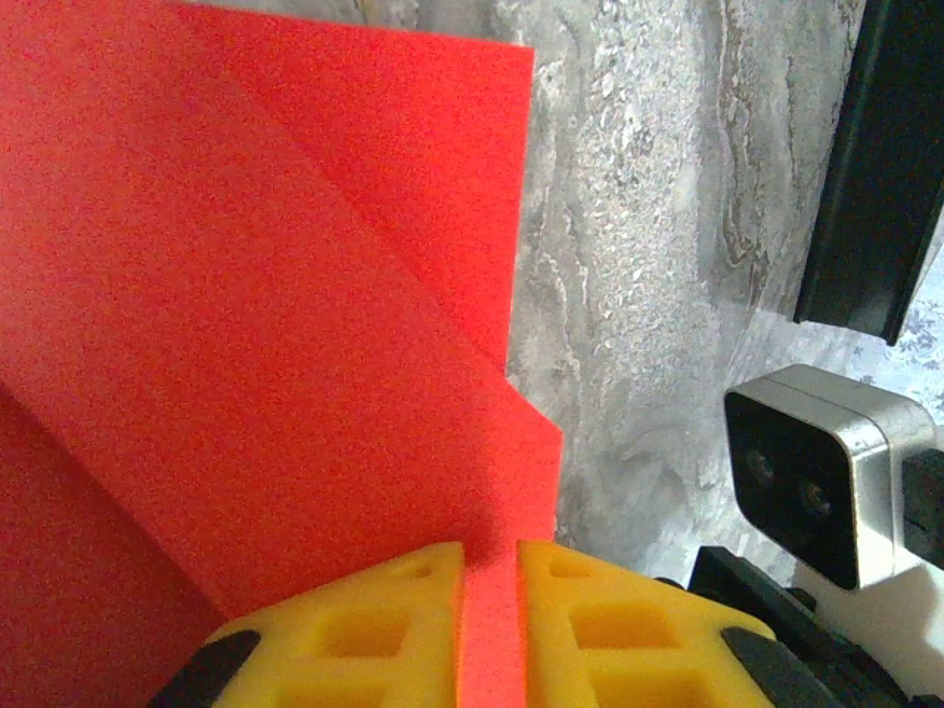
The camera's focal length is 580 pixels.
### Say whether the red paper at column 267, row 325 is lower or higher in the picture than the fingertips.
higher

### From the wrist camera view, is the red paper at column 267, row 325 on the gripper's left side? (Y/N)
Y

